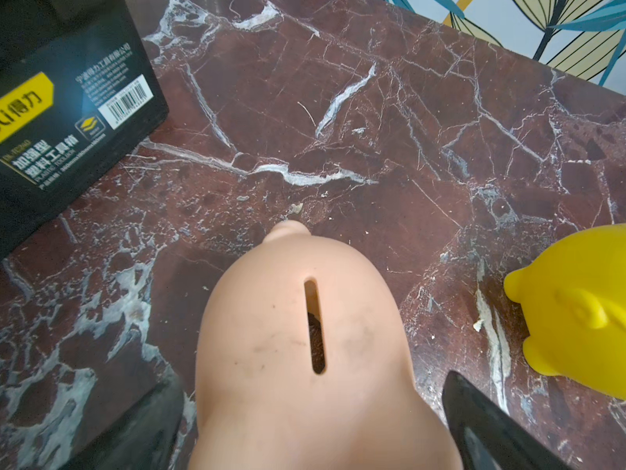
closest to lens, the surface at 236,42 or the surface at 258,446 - the surface at 258,446
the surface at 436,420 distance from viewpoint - 3.5 inches
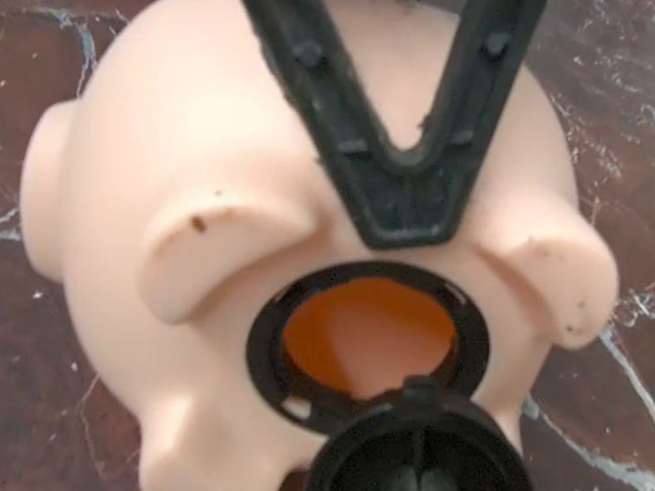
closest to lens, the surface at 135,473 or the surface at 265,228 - the surface at 265,228
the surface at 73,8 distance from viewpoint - 10.4 inches
